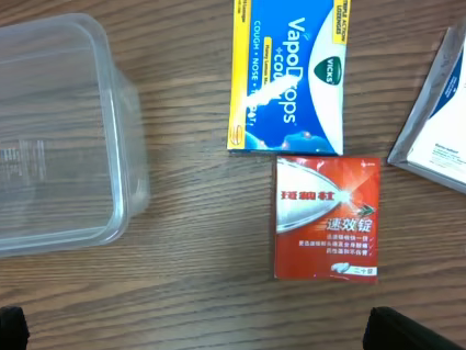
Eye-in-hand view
Q: whats the distance to the red packet from the gripper fingers
Use millimetres. Digits only.
A: 182
